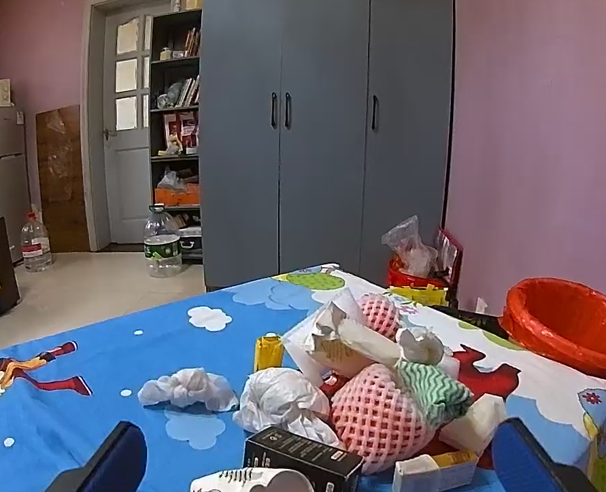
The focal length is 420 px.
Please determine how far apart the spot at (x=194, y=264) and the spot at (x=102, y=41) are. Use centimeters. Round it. approx. 210 cm
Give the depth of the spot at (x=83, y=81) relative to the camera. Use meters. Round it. approx. 2.84 m
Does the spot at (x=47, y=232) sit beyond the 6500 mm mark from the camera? no
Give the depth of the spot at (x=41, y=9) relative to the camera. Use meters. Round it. approx. 2.68 m
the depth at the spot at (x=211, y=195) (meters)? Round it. approx. 2.06 m
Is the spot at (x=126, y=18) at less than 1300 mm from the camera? no
